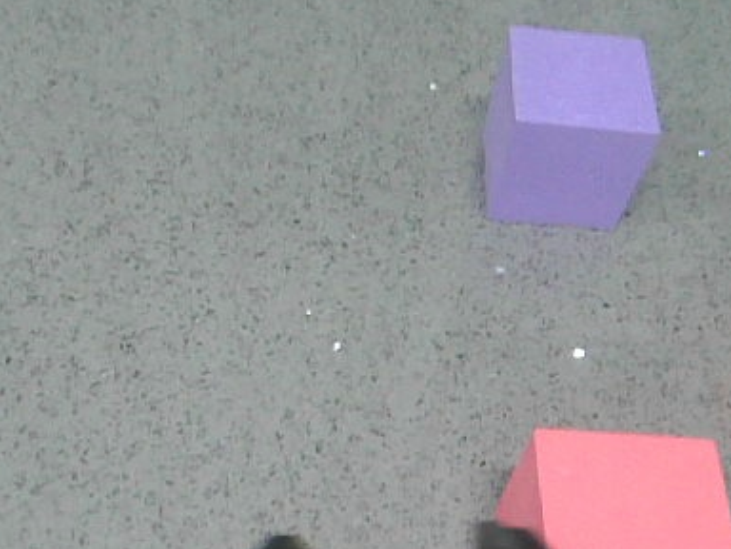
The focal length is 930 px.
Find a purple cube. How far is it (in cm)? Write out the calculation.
Pixel: (573, 126)
Edge pixels: (563, 224), (581, 32)
Size in pixels = √((581 − 563)² + (224 − 32)²) = 193 px
Physical size ≈ 8.2 cm
Depth = focal length × physical size / size in pixels = 930 × 8.2 / 193 = 39.5 cm
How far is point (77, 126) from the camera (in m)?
0.429
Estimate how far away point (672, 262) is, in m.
0.426
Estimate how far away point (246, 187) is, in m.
0.421
